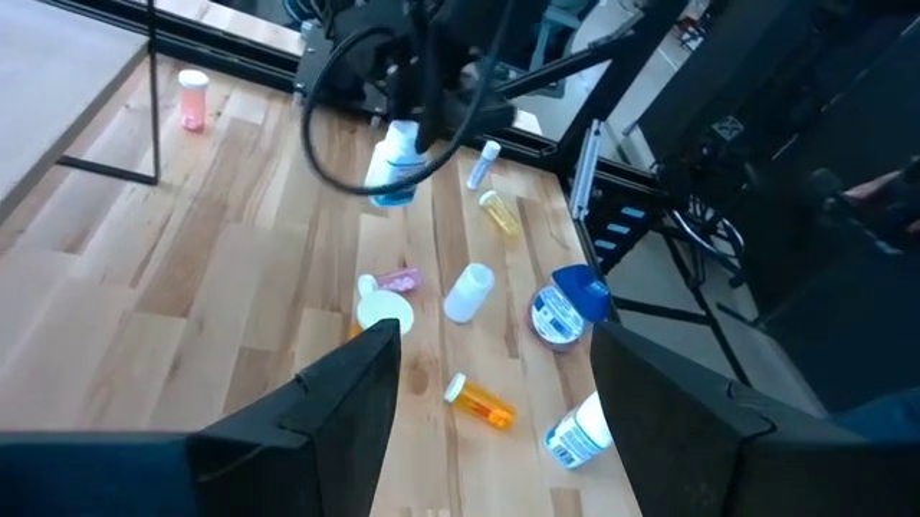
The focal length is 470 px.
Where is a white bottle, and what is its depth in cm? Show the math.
Pixel: (580, 438)
Edge pixels: (567, 414), (598, 453)
Apparent span = sqrt((598 - 567)**2 + (453 - 414)**2) = 50 px
Physical span ~ 4.0 cm
Distance from the camera = focal length * physical span / apparent span = 470 * 4.0 / 50 = 37.6 cm
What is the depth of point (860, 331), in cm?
199.2
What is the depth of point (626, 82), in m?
0.675
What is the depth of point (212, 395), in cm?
34.9
